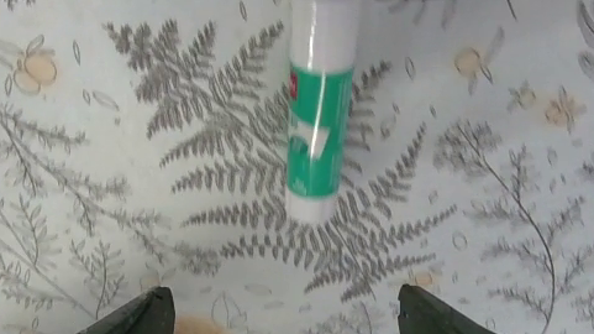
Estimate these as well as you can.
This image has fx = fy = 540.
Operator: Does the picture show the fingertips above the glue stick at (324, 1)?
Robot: no
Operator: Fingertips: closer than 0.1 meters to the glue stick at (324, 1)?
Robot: yes
